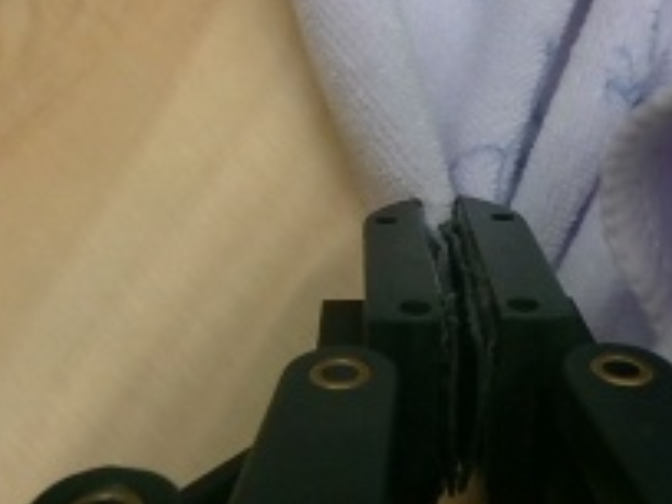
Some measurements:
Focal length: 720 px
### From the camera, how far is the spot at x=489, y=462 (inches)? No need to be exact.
Somewhere near 3 in.

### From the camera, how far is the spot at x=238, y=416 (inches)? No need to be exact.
Its depth is about 4 in.

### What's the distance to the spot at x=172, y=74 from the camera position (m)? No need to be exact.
About 0.13 m from the camera.

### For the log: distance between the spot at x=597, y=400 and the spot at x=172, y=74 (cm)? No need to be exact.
Looks like 10 cm.

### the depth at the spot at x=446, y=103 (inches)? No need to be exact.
5 in or so.

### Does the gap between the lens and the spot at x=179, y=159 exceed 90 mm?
Yes

